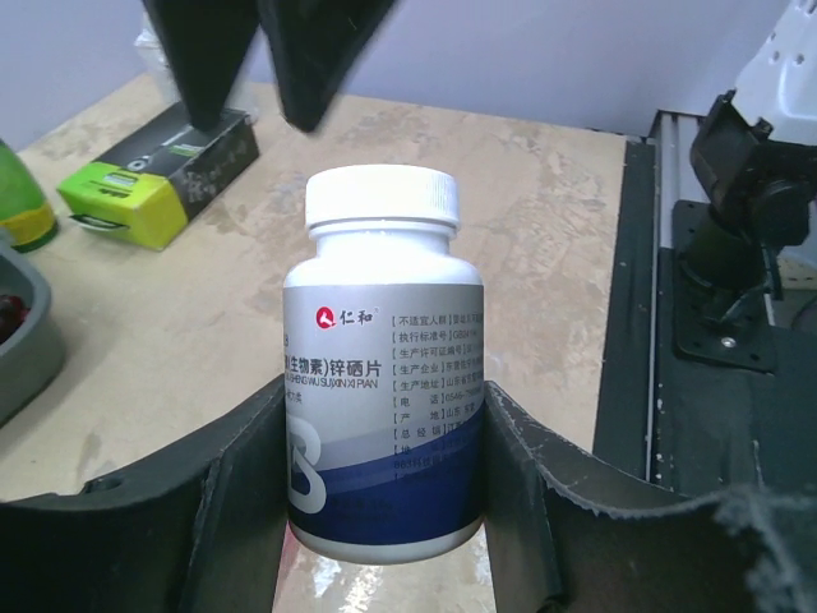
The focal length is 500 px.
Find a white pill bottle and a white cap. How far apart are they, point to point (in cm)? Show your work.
White pill bottle: at (384, 312), depth ≈ 10.4 cm
White cap: at (370, 190), depth ≈ 10.9 cm
Offset in the image plane ≈ 2.7 cm
Depth offset = 10.9 − 10.4 = 0.5 cm
Distance = √(offset in the image plane² + depth offset²) = √(2.7² + 0.5²) = 2.7 cm
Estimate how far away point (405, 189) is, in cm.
11.0
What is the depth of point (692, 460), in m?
0.326
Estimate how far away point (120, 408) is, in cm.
36.3
